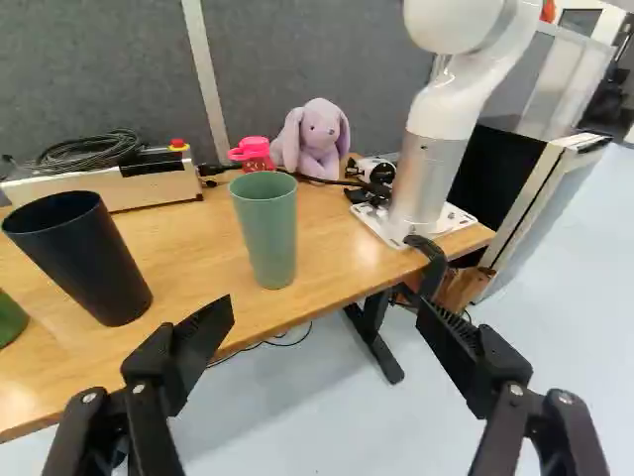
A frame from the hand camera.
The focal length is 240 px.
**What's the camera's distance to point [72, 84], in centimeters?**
50.1 cm

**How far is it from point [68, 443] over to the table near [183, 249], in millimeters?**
403 mm

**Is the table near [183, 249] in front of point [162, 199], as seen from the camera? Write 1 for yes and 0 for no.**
1

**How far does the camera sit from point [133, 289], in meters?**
0.305 m

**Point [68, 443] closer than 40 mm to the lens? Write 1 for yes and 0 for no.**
0

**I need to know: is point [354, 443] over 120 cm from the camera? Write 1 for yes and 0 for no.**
0

